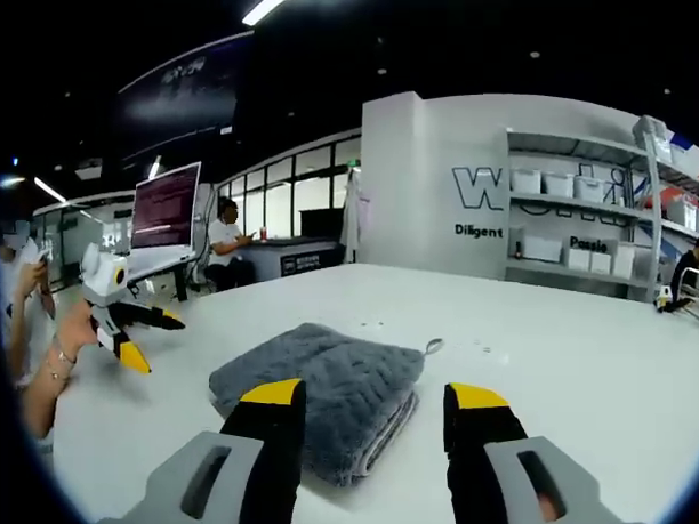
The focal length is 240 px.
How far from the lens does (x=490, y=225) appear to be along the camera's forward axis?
2145mm

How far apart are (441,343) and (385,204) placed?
7.886ft

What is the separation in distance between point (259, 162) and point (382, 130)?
3.501m

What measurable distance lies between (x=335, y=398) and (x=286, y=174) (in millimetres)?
4968

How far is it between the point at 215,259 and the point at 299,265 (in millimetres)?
893

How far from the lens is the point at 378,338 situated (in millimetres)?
393

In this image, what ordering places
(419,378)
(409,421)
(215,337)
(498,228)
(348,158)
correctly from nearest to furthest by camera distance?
(409,421), (419,378), (215,337), (498,228), (348,158)

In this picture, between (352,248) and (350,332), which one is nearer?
(350,332)

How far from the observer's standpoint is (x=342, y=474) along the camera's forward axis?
0.113 meters

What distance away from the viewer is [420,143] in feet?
7.798

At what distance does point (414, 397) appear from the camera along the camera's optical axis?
0.213 metres

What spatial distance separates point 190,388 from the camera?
0.230 m

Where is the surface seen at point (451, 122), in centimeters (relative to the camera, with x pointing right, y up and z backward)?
(110.0, 157.5, -221.5)

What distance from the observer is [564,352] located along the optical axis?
0.880 feet

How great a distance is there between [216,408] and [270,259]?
216.1 cm

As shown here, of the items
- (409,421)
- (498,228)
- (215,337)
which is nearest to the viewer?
(409,421)

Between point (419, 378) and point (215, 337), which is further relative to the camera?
point (215, 337)

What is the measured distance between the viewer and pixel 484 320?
0.447 metres

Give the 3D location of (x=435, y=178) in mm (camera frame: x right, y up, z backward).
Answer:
(921, 918, -2419)

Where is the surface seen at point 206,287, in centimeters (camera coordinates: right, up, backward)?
(-147.9, -23.7, -218.4)

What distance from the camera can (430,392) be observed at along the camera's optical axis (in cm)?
24.6

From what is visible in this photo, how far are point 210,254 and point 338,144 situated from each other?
2.716m

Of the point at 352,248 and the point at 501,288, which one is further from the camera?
the point at 352,248
